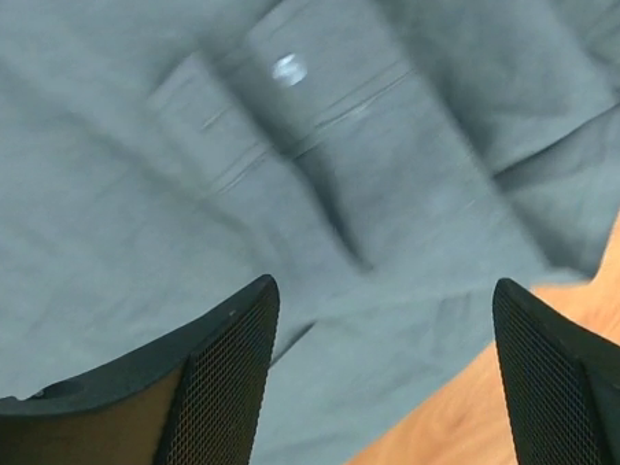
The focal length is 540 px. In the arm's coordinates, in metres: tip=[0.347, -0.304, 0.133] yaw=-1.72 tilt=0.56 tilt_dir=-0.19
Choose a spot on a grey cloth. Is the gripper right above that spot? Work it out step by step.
Grey cloth: pixel (505, 40)
Spot straight below the gripper: (381, 206)
Offset right in the picture ≈ 0.049 m
Offset up in the picture ≈ 0.068 m
Picture right, in the arm's axes = (cos(yaw), sin(yaw)) = (cos(-1.72), sin(-1.72)) = (-0.149, -0.989)
Picture up, in the arm's axes = (-sin(yaw), cos(yaw)) = (0.989, -0.149)
Move = offset right × picture right + offset up × picture up = 0.049 × (-0.149, -0.989) + 0.068 × (0.989, -0.149) = (0.060, -0.059) m
Goal = tip + move = (0.347, -0.304) + (0.060, -0.059) = (0.407, -0.363) m
Length of the move = √(0.060² + (-0.059)²) = 0.084 m
Lined up (within 0.02 m)? 0.084 ≥ 0.02, so no
